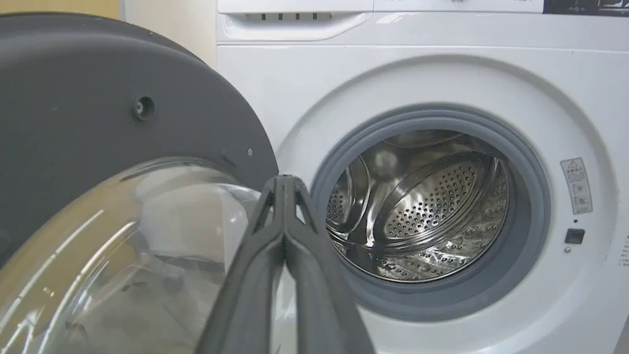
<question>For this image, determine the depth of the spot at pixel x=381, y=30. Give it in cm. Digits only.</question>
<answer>38.1</answer>
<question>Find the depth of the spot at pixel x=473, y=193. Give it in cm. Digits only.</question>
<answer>72.0</answer>
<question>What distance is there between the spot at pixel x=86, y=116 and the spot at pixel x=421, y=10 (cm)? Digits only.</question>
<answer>37.3</answer>
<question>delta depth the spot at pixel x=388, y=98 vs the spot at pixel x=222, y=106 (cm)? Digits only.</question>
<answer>15.2</answer>
